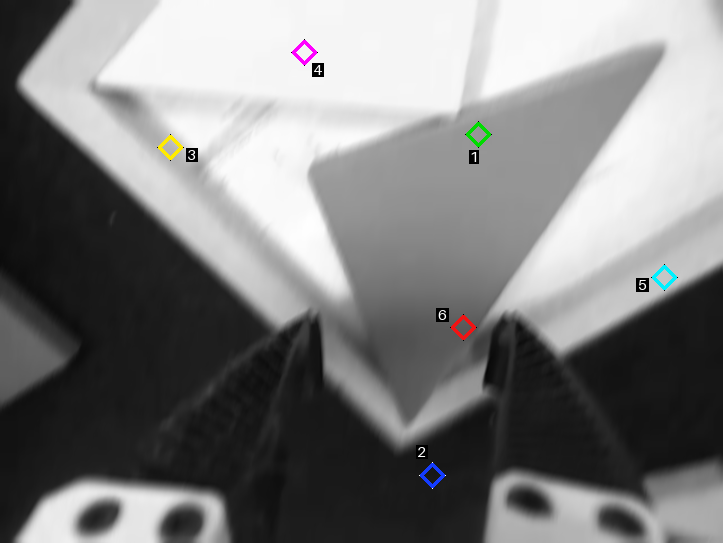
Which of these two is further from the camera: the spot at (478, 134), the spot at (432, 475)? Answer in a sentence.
Out of the spot at (478, 134) and the spot at (432, 475), the one further from the camera is the spot at (432, 475).
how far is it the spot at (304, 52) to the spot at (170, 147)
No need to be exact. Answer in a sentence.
The spot at (304, 52) and the spot at (170, 147) are 4 centimetres apart.
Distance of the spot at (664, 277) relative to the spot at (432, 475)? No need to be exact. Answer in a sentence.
From the spot at (432, 475) to the spot at (664, 277) it is 8 centimetres.
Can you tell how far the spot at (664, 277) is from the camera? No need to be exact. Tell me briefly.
The spot at (664, 277) sits 12 centimetres from the camera.
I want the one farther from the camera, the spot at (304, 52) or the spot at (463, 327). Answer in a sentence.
Seen from the camera, of the spot at (304, 52) and the spot at (463, 327) the further one is the spot at (463, 327).
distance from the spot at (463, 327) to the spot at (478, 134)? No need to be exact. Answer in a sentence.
The distance separating the spot at (463, 327) and the spot at (478, 134) is roughly 5 centimetres.
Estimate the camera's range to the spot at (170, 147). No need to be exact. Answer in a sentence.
Looking through the camera, the spot at (170, 147) is about 11 centimetres away.
